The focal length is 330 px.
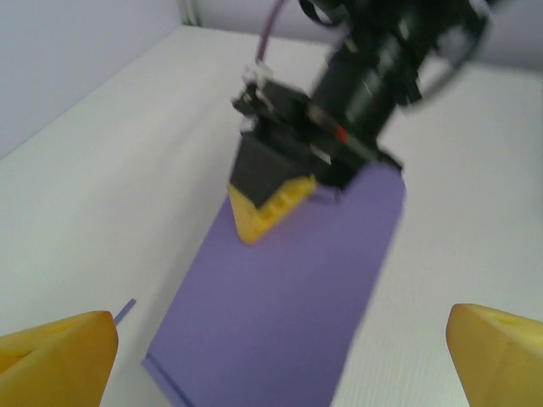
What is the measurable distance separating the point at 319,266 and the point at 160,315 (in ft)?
0.616

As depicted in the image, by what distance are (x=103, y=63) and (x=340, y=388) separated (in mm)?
616

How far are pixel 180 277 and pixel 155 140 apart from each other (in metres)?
0.229

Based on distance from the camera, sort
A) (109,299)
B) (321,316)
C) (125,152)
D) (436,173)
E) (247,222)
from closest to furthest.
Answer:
(321,316) < (247,222) < (109,299) < (436,173) < (125,152)

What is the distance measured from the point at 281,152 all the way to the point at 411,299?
0.205 meters

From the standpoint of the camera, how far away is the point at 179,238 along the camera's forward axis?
0.370 meters

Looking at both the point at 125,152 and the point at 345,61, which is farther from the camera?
the point at 125,152

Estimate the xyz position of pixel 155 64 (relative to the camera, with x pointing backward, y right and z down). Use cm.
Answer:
(-61.4, -21.1, -25.9)

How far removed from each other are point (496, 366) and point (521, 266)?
0.321 m

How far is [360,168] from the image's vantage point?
211 millimetres

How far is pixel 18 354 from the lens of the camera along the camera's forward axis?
0.235ft

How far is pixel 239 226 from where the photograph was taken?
9.24 inches

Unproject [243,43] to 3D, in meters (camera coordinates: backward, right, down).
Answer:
(-0.647, -0.049, -0.312)

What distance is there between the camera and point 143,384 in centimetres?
27.9

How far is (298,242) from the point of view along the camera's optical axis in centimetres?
21.6

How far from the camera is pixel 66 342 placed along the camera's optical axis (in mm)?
75

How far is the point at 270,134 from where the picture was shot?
213 mm

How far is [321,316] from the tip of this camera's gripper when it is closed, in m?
0.108

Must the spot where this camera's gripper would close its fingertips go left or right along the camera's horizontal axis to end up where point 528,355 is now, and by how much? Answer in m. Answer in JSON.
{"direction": "right", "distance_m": 0.049}

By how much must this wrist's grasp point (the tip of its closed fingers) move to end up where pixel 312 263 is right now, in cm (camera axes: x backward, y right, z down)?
(-11.3, 2.5, 0.2)

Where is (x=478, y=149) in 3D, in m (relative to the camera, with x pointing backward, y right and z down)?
(-0.427, 0.271, -0.070)

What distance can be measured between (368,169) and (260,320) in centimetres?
11.7

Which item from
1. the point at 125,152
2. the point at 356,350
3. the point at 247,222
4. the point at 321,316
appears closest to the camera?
the point at 321,316

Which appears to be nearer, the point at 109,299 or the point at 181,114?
the point at 109,299

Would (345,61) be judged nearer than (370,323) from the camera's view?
Yes

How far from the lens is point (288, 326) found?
201 millimetres

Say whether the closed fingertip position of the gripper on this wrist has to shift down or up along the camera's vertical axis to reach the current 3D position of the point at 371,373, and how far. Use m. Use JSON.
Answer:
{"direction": "down", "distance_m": 0.107}
